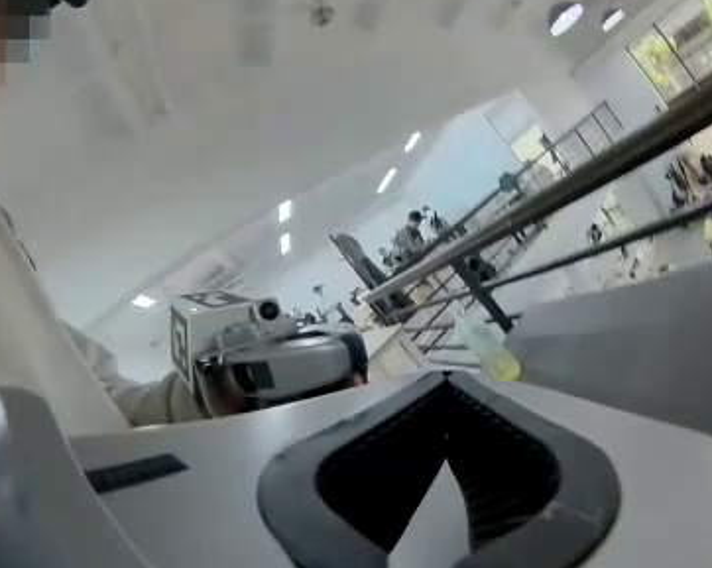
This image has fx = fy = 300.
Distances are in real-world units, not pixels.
[INFO] dist the spot at 451,16 to the spot at 421,8: 69 cm
[INFO] lens-to-spot at 421,8 distance: 299 cm
[INFO] less depth (the spot at 679,26 vs the spot at 575,175): The spot at 575,175
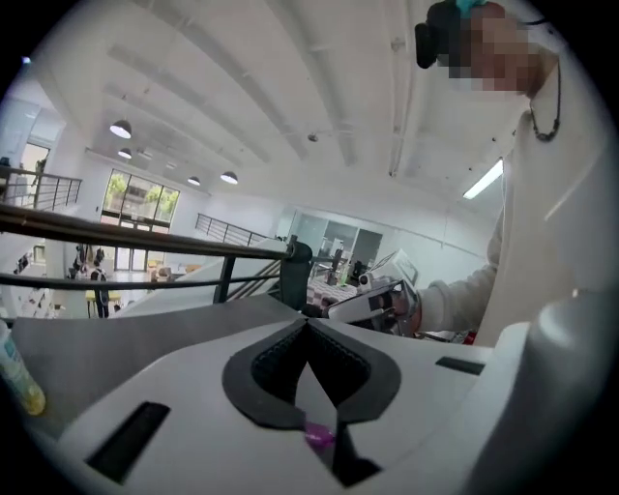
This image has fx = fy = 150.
[INFO] dist the spot at 406,220 to the spot at 185,327: 398 cm
[INFO] lens-to-spot at 326,199 distance: 398 cm
[INFO] less depth (the spot at 432,164 vs the spot at 411,211): The spot at 432,164
